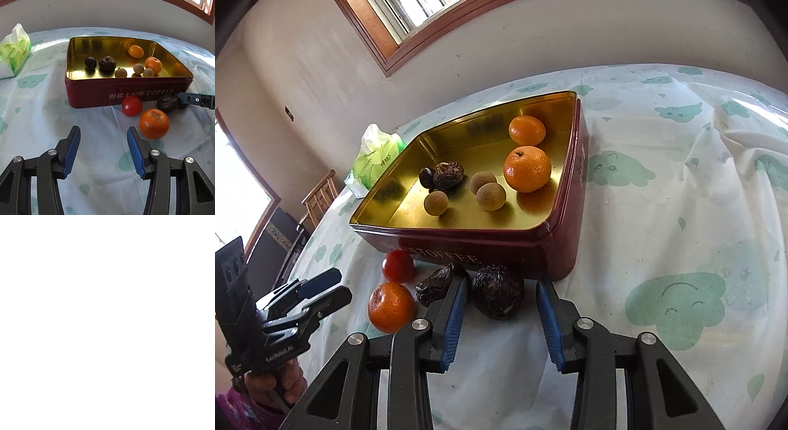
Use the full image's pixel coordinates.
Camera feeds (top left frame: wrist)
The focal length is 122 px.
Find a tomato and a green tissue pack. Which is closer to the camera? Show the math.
Tomato: pixel (131, 105), depth ≈ 16.2 cm
Green tissue pack: pixel (7, 56), depth ≈ 19.6 cm
Compare the depths: 16.2 < 19.6
Closer to the camera: tomato
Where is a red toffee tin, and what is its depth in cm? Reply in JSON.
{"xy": [128, 89], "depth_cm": 17.1}
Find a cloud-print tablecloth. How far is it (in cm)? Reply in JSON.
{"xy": [3, 111], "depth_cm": 15.7}
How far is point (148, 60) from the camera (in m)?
0.253
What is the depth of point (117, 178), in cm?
11.3
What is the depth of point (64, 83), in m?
0.216
